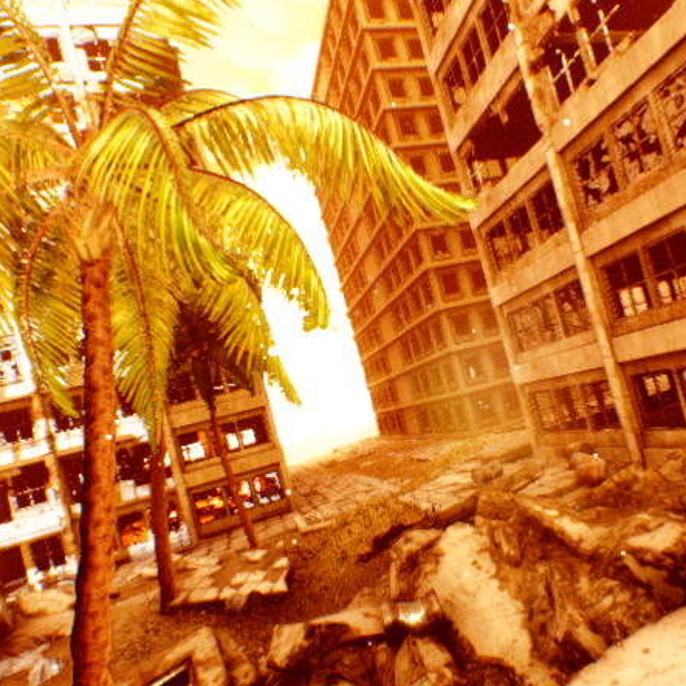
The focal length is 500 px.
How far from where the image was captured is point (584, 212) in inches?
522

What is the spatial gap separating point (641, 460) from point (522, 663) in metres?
9.02

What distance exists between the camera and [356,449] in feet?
172

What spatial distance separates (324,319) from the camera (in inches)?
192

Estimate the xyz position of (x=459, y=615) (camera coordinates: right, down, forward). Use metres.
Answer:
(1.65, 3.85, 6.52)

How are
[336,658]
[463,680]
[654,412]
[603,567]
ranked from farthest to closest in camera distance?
1. [654,412]
2. [336,658]
3. [603,567]
4. [463,680]

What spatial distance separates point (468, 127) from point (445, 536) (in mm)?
14791

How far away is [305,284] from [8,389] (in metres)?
24.4

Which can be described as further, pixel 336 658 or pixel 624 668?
pixel 336 658

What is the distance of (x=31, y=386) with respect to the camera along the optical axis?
24.2 meters

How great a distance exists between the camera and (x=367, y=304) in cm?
5234

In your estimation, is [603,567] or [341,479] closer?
[603,567]

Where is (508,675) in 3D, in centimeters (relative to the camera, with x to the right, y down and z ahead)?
(205, 411, 557)

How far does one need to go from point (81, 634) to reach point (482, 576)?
5.06 metres

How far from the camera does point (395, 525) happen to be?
38.1 feet

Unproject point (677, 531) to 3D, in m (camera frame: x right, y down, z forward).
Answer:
(3.56, 2.01, 4.76)

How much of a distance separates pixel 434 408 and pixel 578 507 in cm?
3237

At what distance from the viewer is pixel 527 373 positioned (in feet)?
55.6

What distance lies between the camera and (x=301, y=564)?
14.1 metres

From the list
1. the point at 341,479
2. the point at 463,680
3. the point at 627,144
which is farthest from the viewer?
the point at 341,479

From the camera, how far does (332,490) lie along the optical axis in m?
28.8

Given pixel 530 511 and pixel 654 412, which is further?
pixel 654 412

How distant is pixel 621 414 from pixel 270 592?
34.4 ft
